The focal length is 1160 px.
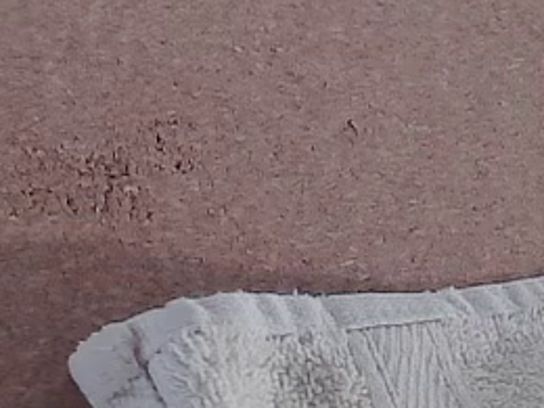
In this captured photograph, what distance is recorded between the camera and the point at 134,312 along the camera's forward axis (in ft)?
0.73

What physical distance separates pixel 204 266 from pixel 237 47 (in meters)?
0.06

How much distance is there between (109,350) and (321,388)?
1.85 inches

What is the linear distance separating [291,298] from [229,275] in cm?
1.4

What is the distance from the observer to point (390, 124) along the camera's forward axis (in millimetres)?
269

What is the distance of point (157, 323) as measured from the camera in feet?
0.70

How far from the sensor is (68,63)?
0.24 m

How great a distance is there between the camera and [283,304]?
9.27 inches

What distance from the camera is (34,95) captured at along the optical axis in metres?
0.23

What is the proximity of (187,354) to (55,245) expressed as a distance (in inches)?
1.40

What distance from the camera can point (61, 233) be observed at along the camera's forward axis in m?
0.22

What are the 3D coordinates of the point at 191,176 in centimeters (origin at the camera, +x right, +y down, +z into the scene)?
(-1.7, -0.6, 24.1)

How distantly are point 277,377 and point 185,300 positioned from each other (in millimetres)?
25

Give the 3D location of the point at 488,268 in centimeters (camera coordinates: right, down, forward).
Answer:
(5.0, 1.5, 26.4)

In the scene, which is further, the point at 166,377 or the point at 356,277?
the point at 356,277

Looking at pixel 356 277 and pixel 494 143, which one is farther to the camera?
pixel 494 143

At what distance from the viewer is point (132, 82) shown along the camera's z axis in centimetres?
24.5

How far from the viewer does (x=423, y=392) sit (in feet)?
0.80

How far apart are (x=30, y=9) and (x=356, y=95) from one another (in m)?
0.08

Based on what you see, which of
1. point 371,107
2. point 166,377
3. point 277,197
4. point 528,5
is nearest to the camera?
point 166,377

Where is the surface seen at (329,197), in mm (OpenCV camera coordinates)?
(13, -1, 253)

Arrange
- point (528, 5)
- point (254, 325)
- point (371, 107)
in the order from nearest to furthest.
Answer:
point (254, 325) < point (371, 107) < point (528, 5)

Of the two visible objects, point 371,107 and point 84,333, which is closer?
point 84,333
